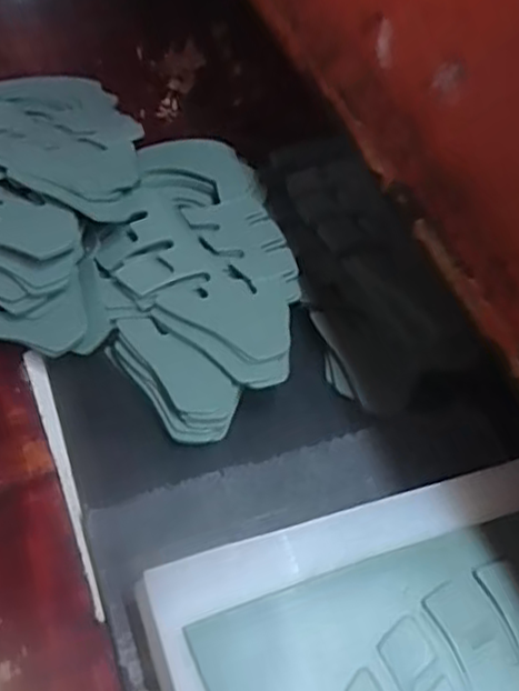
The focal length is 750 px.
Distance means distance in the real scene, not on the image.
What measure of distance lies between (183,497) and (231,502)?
0.026m

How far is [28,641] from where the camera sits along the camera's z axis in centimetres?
36.1

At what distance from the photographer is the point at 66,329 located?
0.427 m

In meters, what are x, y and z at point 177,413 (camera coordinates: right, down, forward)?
(-0.045, 0.037, 0.408)

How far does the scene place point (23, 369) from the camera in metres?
0.442

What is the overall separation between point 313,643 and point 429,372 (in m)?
0.184

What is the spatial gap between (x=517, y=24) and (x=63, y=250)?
0.254 meters

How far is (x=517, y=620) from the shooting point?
0.343 meters

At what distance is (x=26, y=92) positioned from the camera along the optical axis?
54.8cm

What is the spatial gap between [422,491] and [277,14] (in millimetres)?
308

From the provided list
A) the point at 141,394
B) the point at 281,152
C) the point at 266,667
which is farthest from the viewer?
the point at 281,152

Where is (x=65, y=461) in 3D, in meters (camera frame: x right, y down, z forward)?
(-0.106, 0.064, 0.407)

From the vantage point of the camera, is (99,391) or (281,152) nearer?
(99,391)

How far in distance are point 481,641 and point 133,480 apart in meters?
0.188

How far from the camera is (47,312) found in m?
0.429

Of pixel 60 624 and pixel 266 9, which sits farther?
pixel 266 9

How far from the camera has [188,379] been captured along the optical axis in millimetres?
417

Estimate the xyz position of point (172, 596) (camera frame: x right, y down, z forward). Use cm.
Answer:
(-3.9, 11.3, 33.4)

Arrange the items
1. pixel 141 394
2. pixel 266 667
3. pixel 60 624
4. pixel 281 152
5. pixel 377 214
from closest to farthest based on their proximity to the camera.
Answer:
pixel 266 667 < pixel 60 624 < pixel 141 394 < pixel 377 214 < pixel 281 152

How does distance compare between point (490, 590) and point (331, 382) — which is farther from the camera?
point (331, 382)

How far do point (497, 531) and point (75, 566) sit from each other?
213 millimetres

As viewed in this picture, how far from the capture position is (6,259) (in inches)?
17.18

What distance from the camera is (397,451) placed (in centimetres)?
43.3
